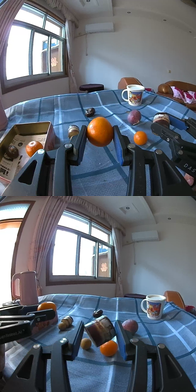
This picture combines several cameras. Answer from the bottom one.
Query: Is the distance from the camera to the yellow-brown longan at (85, 344) smaller than the distance from the camera to the brown layered cup at (100, 332)?
Result: no
Query: How far into the scene is point (111, 249), counting from the camera?
Result: 7.8 feet
Query: How far from the camera would you say point (152, 270) is?
Result: 6.9 feet
Query: depth from camera for point (112, 258)
Result: 8.0 feet
